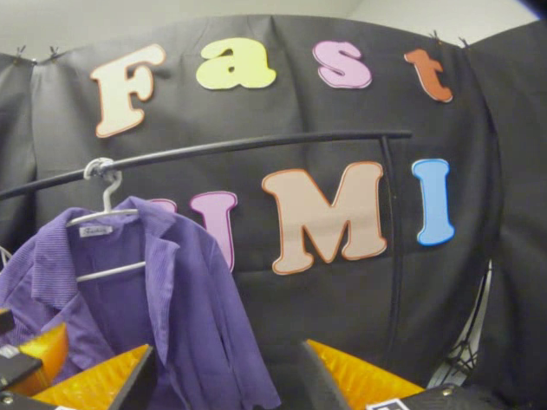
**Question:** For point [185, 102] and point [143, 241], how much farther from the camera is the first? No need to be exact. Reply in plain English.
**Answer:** 33 cm.

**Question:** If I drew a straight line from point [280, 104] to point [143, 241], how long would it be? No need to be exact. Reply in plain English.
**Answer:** Best guess: 59 cm.

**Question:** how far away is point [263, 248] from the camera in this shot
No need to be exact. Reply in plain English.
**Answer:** It's 73 cm away.

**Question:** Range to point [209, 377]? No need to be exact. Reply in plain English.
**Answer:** Its depth is about 44 cm.

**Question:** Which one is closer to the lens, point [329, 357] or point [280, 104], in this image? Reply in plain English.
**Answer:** point [329, 357]

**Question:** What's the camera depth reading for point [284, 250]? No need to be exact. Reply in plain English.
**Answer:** About 73 cm from the camera.

